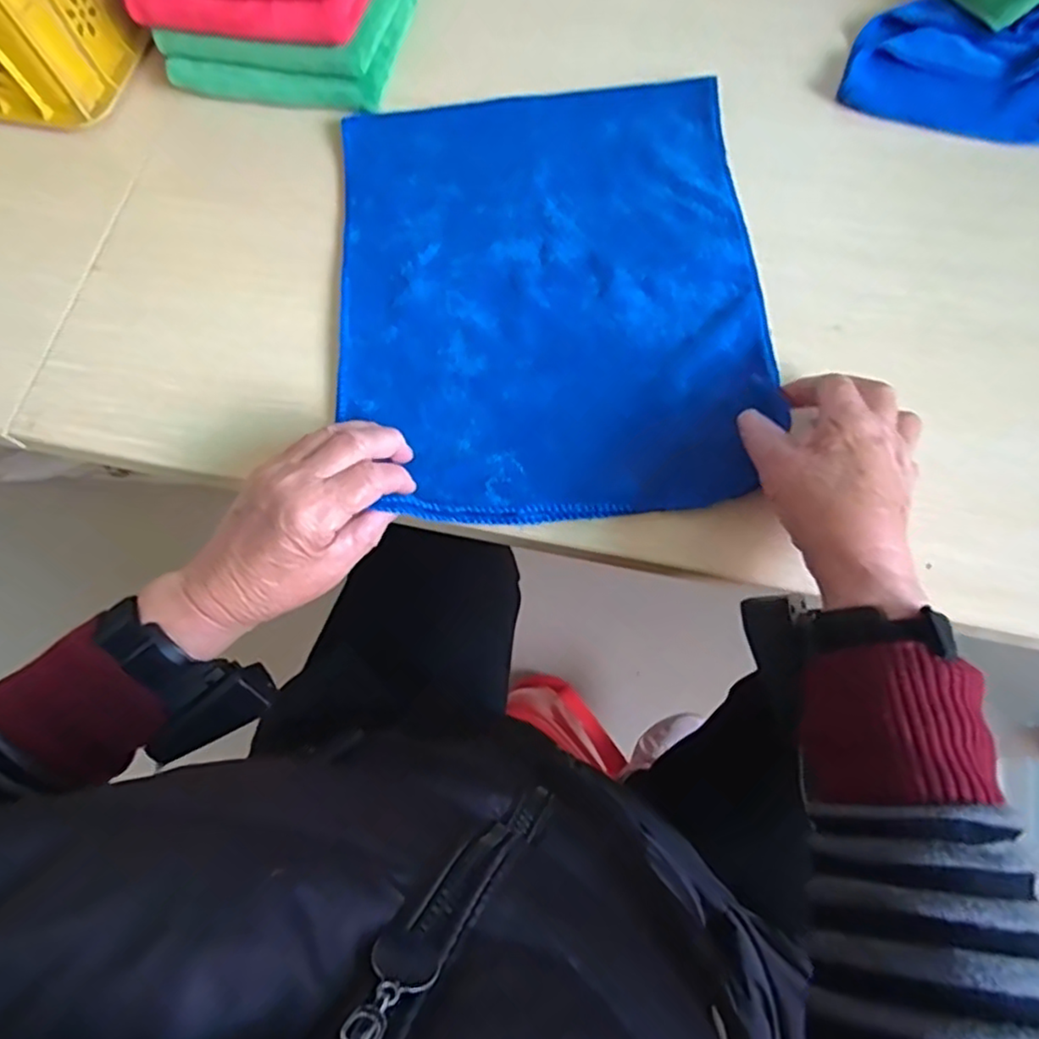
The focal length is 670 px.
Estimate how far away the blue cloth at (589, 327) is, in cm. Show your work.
Opposite edges: (335, 376), (780, 376)
True span: about 29.8 cm
Span in pixels = 780 - 335 = 445 px
Depth = focal length * true span / span in pixels = 670 * 29.8 / 445 = 44.9 cm
